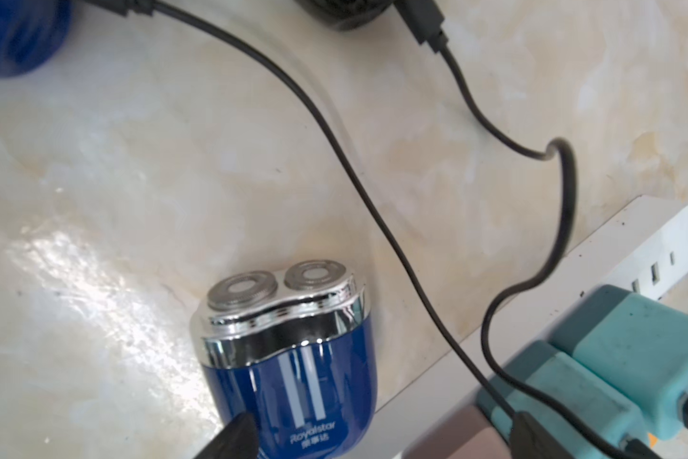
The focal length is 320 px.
**how much do we shift the wrist sideways to center the fingers on the power strip
Report lengths in centimetres. A rough figure will do. Answer in a sentence.**
Taken left-right from the claw, the power strip is located 12cm right.

**how much do we shift the wrist sideways to center the fingers on the blue shaver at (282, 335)
Report lengths in centimetres. A rough figure will do. Answer in a sentence.**
Taken left-right from the claw, the blue shaver is located 3cm left.

**If the hand keeps moving straight where it points, how far until the fingertips are level with the power strip, in centimetres? A rough figure will do. Answer in a sentence.**
Along the tool axis, the power strip sits beyond the tool tip by 8cm.

